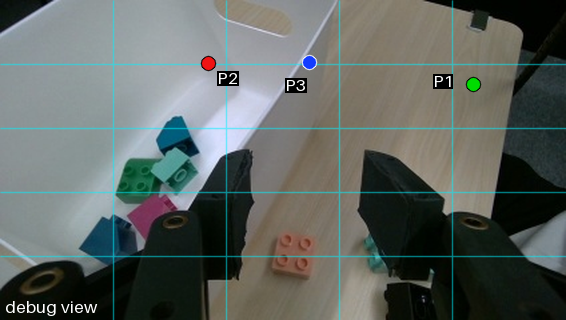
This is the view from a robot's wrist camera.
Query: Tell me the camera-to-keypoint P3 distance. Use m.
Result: 0.182 m
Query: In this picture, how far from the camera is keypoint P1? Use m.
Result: 0.360 m
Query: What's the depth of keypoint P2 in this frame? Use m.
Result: 0.341 m
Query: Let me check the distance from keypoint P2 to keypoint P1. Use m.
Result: 0.327 m
